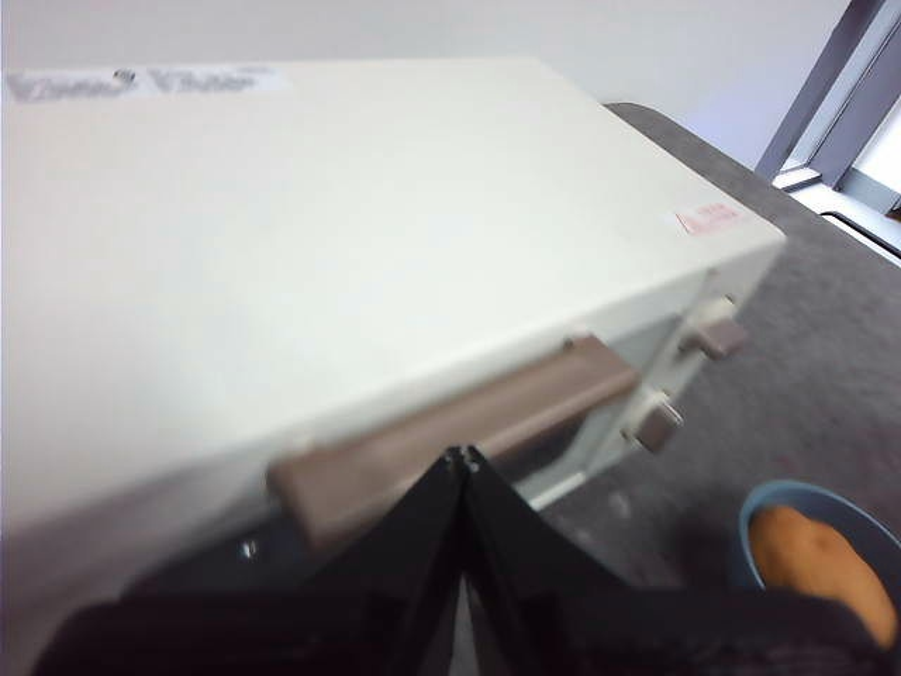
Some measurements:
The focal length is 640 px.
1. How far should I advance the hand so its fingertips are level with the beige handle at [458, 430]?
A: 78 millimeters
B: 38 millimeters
A
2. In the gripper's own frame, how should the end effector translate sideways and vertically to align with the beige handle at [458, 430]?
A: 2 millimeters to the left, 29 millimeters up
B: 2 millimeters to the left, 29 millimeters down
B
